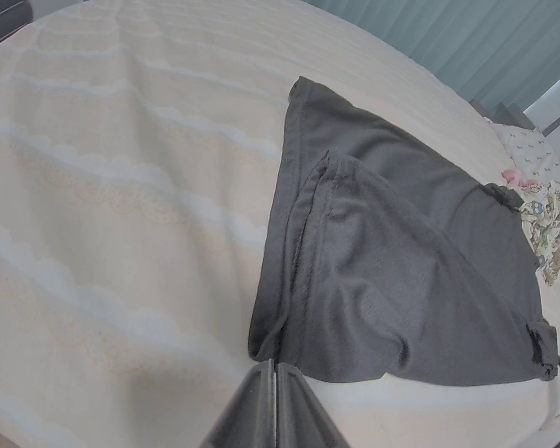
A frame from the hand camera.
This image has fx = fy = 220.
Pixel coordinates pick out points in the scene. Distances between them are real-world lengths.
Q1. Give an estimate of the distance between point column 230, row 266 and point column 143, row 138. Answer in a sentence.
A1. Taking depth into account, point column 230, row 266 and point column 143, row 138 are 10.9 cm apart.

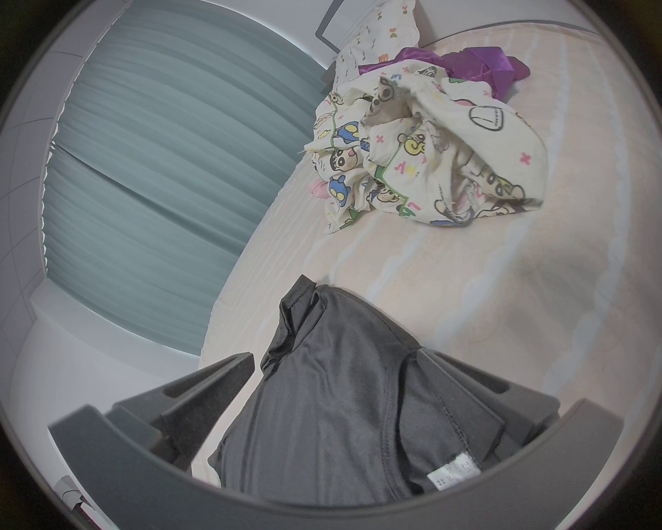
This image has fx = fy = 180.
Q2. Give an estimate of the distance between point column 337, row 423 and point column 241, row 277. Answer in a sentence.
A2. Taking depth into account, point column 337, row 423 and point column 241, row 277 are 78.0 cm apart.

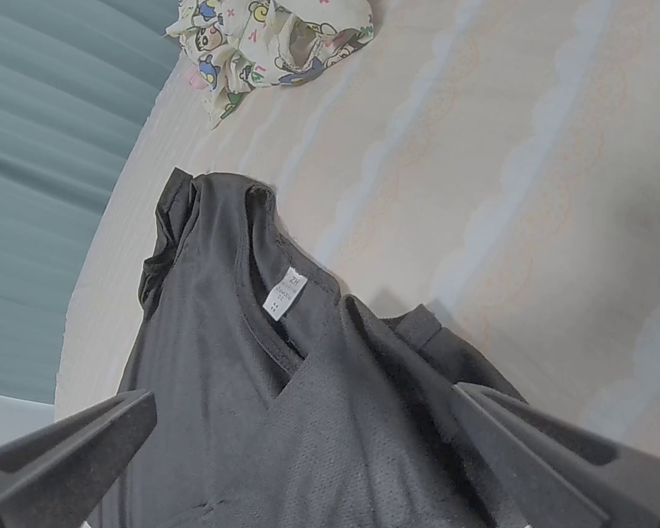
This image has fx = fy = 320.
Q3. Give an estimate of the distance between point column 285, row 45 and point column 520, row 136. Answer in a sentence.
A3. Taking depth into account, point column 285, row 45 and point column 520, row 136 are 20.4 cm apart.

